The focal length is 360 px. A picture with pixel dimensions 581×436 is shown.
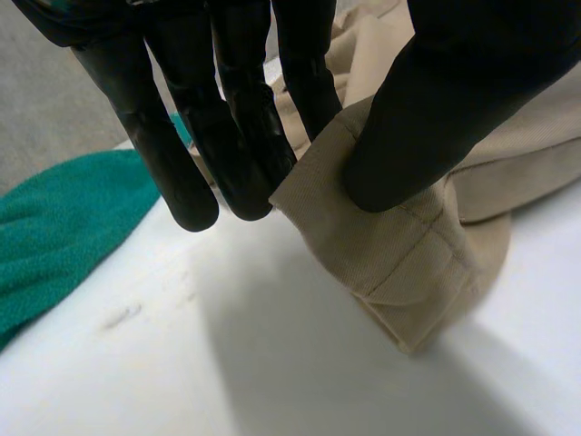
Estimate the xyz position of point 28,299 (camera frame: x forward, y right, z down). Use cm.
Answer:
(25.3, -18.8, 5.6)

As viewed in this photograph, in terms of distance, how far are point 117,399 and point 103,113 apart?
0.64 m

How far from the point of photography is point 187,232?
0.26 meters

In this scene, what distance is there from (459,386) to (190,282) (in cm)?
15.1

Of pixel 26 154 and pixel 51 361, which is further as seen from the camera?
pixel 26 154

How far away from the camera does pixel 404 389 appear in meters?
0.13

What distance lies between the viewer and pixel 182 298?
20.6cm

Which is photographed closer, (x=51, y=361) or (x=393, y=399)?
(x=393, y=399)

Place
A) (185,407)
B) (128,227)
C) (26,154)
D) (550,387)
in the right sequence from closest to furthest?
(550,387)
(185,407)
(128,227)
(26,154)

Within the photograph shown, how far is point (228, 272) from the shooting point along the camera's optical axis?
20.7 centimetres

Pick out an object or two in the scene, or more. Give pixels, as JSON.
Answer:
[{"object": "leg hem", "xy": [408, 264]}]

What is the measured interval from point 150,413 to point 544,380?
0.15 meters

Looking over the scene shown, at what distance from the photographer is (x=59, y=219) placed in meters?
0.30

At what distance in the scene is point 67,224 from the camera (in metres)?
0.30

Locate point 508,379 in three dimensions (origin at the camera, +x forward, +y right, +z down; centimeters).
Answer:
(12.2, 7.5, 5.5)

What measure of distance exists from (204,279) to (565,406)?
0.564 ft

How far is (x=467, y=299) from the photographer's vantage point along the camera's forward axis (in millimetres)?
143

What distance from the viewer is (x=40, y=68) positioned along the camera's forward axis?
0.61 meters
